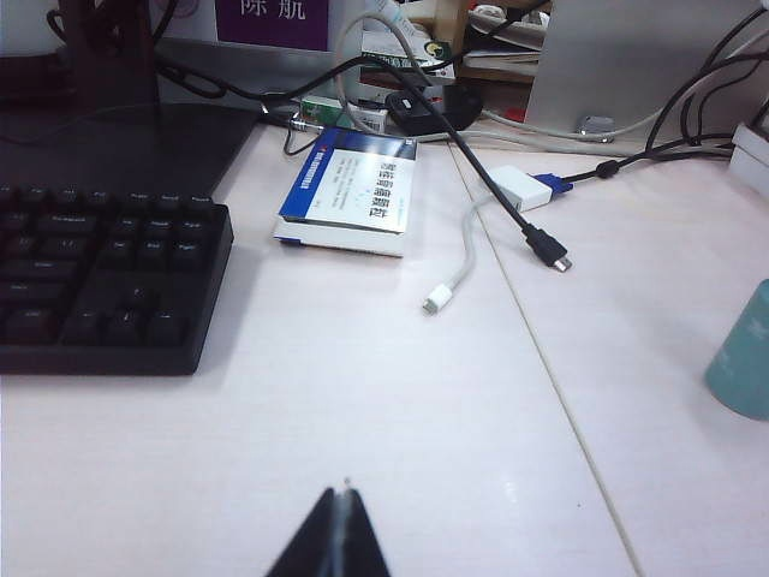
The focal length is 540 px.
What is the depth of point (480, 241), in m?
0.44
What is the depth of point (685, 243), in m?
0.46
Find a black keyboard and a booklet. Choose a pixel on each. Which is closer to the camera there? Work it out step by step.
Black keyboard: at (103, 283), depth ≈ 29.6 cm
Booklet: at (347, 194), depth ≈ 44.4 cm
Compare the depths: 29.6 < 44.4
Closer: black keyboard
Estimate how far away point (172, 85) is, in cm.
54.4
